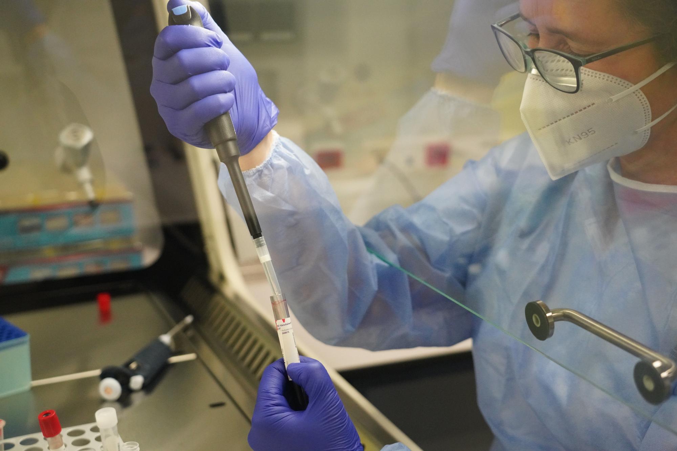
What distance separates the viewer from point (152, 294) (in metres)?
1.35

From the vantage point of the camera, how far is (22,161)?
1291 millimetres

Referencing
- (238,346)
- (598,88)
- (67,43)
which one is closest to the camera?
(598,88)

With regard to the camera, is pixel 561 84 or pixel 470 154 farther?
pixel 470 154

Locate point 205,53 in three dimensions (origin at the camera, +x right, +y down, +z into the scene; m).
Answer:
(-0.16, -0.21, 0.64)

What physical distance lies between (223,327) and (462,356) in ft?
1.82

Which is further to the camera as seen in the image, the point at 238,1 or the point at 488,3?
the point at 238,1

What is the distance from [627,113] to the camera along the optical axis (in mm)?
613

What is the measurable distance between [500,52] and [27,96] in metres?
1.12

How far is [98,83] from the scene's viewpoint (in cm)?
133

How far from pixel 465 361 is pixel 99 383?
0.78m

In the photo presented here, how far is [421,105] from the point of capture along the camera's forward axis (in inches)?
39.7

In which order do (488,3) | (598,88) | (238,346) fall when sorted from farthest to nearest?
(238,346), (488,3), (598,88)

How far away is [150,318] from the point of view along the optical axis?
1222mm

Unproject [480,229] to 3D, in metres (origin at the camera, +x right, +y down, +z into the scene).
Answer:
(0.23, 0.01, 0.85)

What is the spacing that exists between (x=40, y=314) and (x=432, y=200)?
978mm

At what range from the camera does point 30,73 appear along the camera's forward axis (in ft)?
4.12

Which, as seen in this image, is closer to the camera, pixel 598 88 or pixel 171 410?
pixel 598 88

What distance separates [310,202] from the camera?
811mm

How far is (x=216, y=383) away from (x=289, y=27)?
1.10 meters

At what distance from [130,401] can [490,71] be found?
833 mm

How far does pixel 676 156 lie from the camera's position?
2.04 feet

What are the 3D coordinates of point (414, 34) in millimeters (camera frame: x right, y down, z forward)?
(200, -505, 1365)
